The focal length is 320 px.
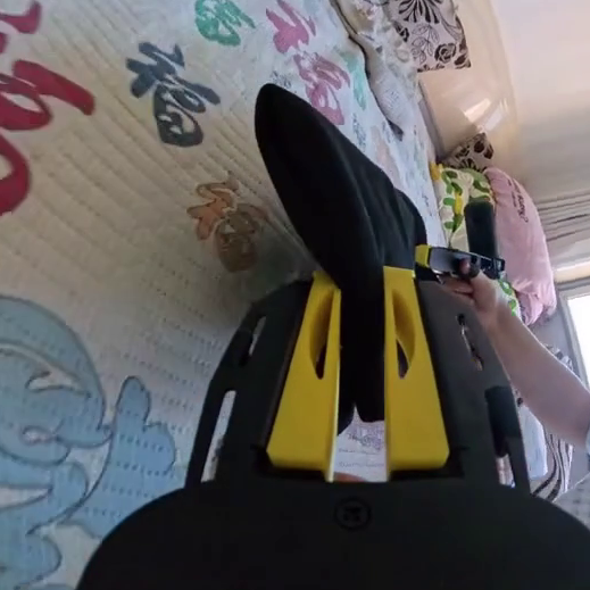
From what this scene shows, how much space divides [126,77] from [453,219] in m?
1.42

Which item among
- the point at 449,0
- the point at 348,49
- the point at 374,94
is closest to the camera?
the point at 348,49

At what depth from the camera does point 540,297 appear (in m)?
1.28

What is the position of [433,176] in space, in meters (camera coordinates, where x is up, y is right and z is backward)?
(0.524, 0.605, -1.249)

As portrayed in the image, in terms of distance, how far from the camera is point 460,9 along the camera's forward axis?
3.579ft

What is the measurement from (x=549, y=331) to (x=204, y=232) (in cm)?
187.6

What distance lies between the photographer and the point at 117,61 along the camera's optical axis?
0.16 meters

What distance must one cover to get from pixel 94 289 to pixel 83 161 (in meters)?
0.07

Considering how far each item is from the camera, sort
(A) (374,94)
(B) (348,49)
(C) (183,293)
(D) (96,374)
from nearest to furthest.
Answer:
1. (D) (96,374)
2. (C) (183,293)
3. (B) (348,49)
4. (A) (374,94)

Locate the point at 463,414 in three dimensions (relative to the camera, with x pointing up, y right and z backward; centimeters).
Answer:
(-2.9, 3.8, -6.4)

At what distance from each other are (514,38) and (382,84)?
1.47m

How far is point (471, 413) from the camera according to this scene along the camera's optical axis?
0.06m

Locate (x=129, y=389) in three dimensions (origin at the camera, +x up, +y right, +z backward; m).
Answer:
(-0.050, -0.089, -0.156)

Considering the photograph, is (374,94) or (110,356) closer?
(110,356)

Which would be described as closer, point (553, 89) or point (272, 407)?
point (272, 407)

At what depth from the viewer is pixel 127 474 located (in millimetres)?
143

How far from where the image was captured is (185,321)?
191mm

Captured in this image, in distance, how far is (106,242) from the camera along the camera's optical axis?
15.6cm

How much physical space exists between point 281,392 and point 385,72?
0.87 meters

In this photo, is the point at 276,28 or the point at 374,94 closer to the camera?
the point at 276,28

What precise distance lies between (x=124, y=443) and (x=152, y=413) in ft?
0.08

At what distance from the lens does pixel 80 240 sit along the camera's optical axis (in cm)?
14.3

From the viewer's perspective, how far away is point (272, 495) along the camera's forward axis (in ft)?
0.18
